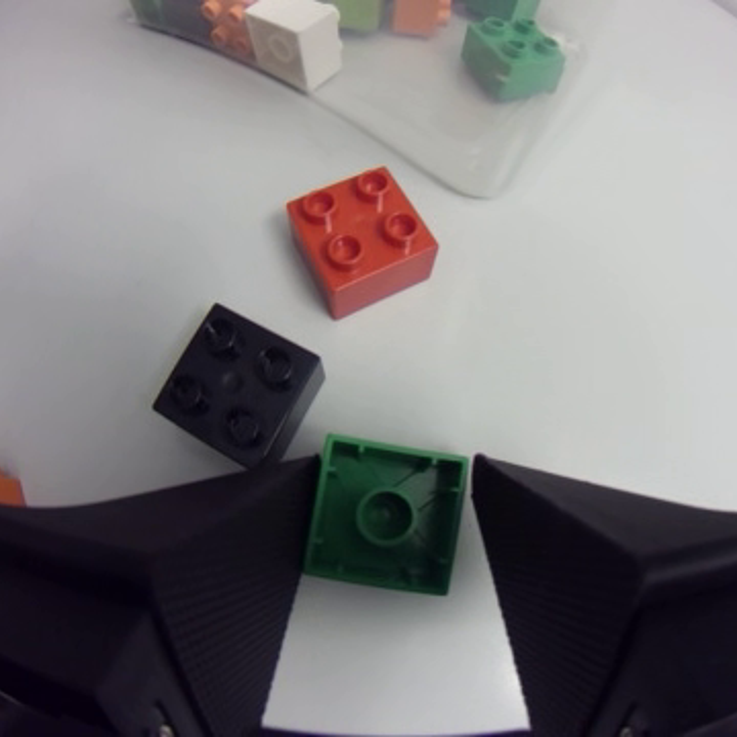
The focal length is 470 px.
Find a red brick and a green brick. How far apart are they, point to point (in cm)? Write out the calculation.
Red brick: at (363, 242), depth ~ 11.6 cm
Green brick: at (387, 510), depth ~ 11.3 cm
Gap across the image ~ 6.8 cm
Depth gap = 11.6 - 11.3 = 0.3 cm
Total distance = sqrt(gap across the image**2 + depth gap**2) = sqrt(6.8**2 + 0.3**2) = 6.8 cm
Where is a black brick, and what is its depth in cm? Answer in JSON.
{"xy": [238, 383], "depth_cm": 10.5}
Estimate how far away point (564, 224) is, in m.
0.152
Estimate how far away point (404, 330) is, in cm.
13.3
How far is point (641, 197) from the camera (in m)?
0.161
